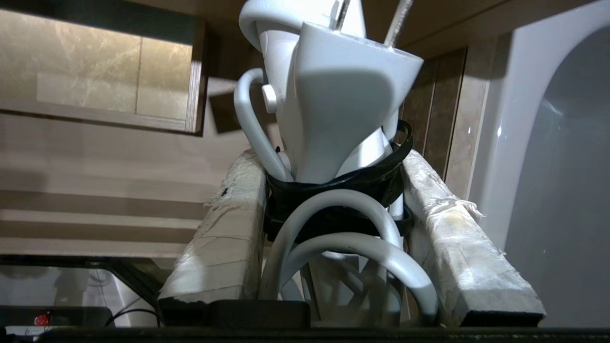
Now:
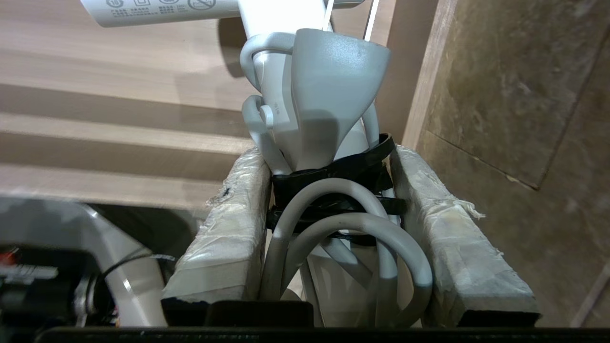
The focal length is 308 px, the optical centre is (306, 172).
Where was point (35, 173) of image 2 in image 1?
[126, 245]
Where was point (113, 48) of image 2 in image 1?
[145, 168]
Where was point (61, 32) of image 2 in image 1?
[114, 160]
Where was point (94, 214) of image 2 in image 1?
[111, 279]
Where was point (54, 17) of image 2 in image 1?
[112, 153]
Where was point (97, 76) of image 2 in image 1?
[133, 185]
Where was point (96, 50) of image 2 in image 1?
[134, 170]
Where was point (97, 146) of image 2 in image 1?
[149, 229]
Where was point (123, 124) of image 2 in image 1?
[160, 216]
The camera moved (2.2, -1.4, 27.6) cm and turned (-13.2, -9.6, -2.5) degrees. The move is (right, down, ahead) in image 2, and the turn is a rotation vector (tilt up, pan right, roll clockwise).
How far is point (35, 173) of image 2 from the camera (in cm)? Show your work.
Match in image 1: (126, 245)
Lens distortion: small
Corrected for the turn = (126, 245) rotated by (13.2, 9.6, 2.5) degrees = (192, 164)
Parallax in x = 192 - 35 = 157 px
Pixels from centre = 192 - 306 = -114 px
Depth = (focal length * move right - pixels from centre * move ahead) / parallax = (308 * 2.2 - (-114) * 27.6) / 157 = (677.6 - (-3146.4)) / 157 = 3824 / 157 = 24.4 cm
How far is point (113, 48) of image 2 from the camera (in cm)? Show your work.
Match in image 1: (145, 168)
Lens distortion: small
Corrected for the turn = (145, 168) rotated by (13.2, 9.6, 2.5) degrees = (204, 92)
Parallax in x = 204 - 113 = 91 px
Pixels from centre = 204 - 306 = -102 px
Depth = (focal length * move right - pixels from centre * move ahead) / parallax = (308 * 2.2 - (-102) * 27.6) / 91 = (677.6 - (-2815.2)) / 91 = 3492.8 / 91 = 38.4 cm
